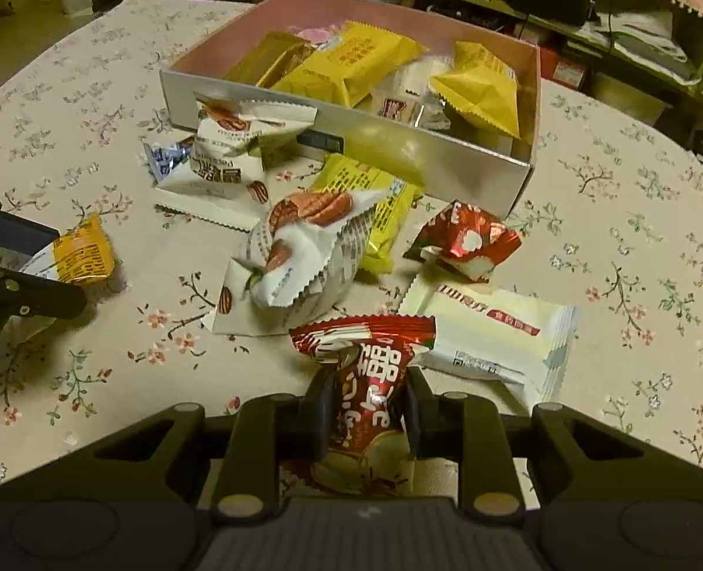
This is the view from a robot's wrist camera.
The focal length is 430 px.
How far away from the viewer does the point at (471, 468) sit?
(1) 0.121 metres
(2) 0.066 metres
(2)
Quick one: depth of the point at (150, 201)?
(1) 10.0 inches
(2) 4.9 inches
(1)
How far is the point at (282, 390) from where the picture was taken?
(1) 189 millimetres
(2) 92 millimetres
(1)
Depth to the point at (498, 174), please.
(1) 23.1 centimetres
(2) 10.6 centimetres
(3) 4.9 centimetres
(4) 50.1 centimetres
(1)
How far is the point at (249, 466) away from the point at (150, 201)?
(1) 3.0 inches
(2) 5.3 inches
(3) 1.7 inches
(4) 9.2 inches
(4)
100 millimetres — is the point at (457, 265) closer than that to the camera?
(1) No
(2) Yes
(1)
